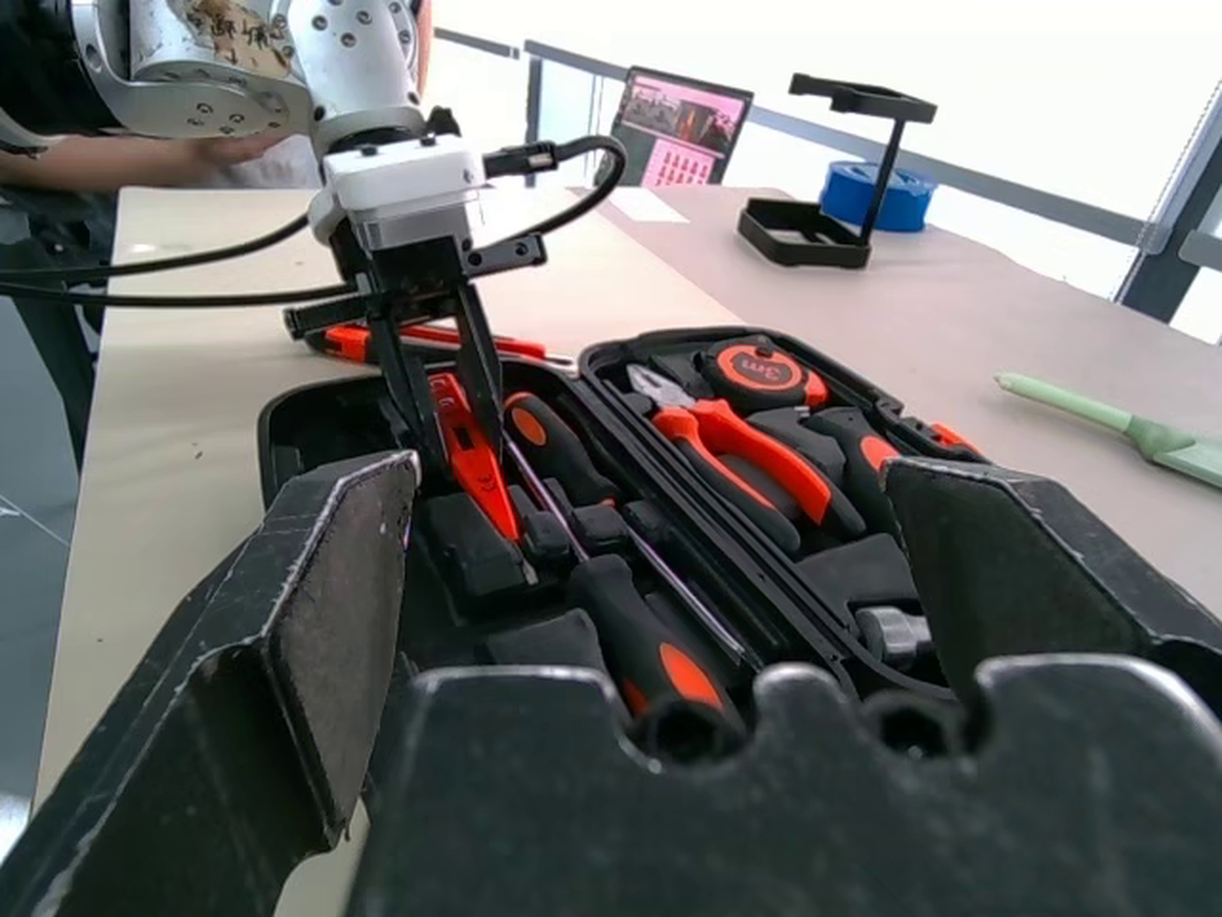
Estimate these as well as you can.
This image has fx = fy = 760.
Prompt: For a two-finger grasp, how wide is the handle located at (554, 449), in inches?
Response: 0.9 inches.

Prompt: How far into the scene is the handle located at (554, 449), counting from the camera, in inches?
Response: 12.5 inches.

